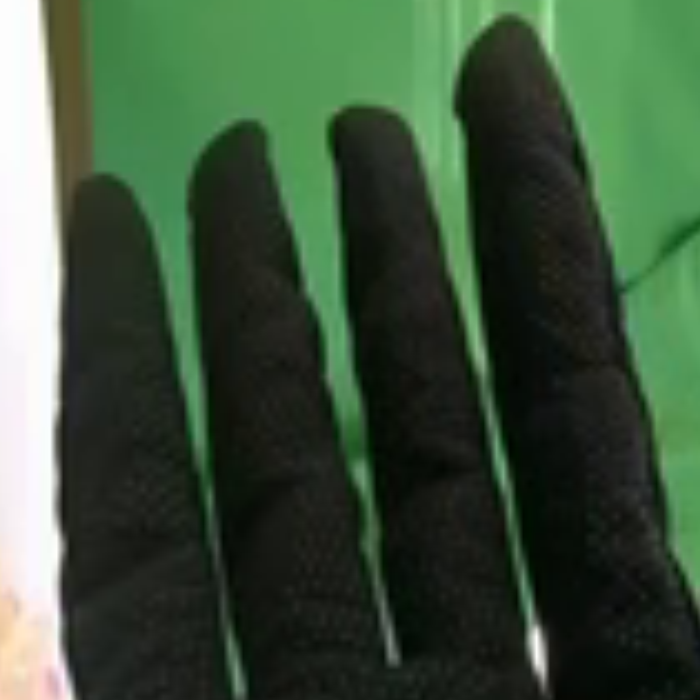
I'd like the distance from the camera to point (183, 56).
49.3 cm
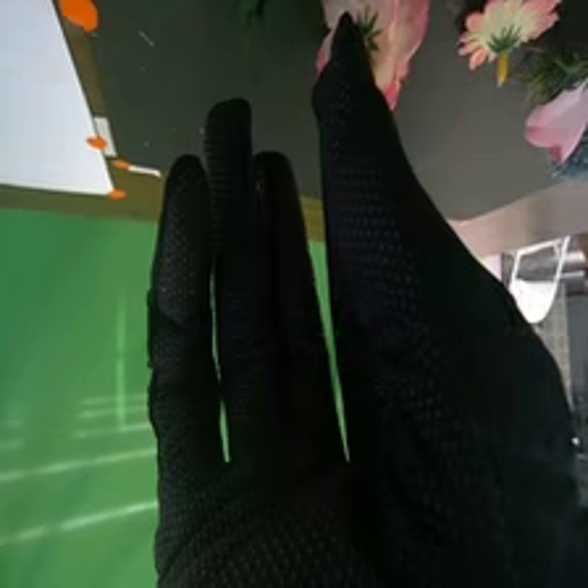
I'd like the distance from the camera to point (48, 24).
14.1 cm
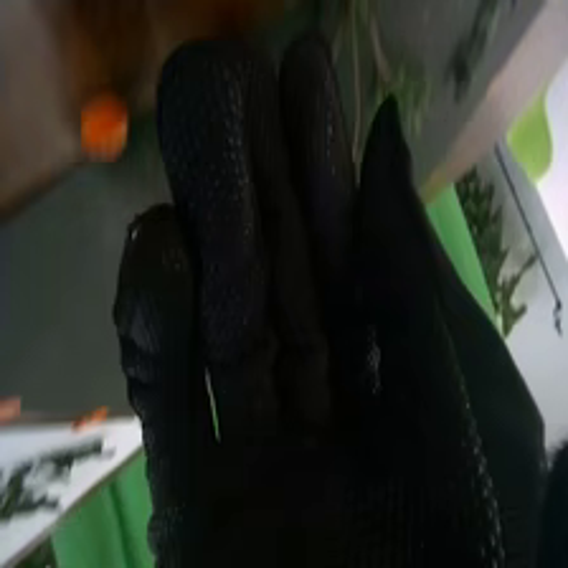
I'd like the distance from the camera to point (46, 417).
20.4 cm
